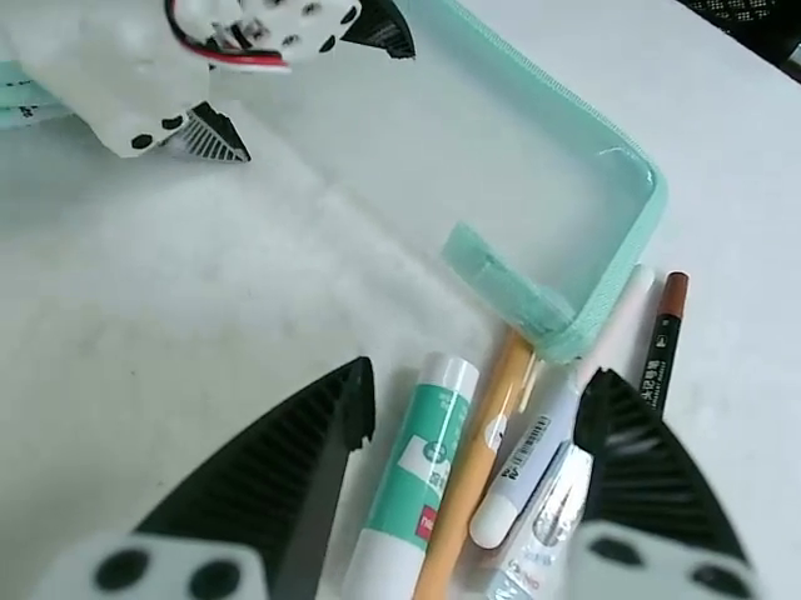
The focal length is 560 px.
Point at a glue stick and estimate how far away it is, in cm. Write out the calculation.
Pixel: (426, 461)
Endpoints: (384, 473), (443, 490)
Apparent size = √((443 − 384)² + (490 − 473)²) = 61 px
Physical size ≈ 1.9 cm
Depth = focal length × physical size ÷ apparent size = 560 × 1.9 ÷ 61 = 17.4 cm
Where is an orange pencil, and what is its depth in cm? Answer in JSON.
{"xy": [491, 424], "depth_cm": 19.4}
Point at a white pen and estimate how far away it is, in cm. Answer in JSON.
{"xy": [526, 449], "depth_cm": 19.3}
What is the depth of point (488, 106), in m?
0.275
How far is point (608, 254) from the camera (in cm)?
25.6
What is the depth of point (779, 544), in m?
0.223
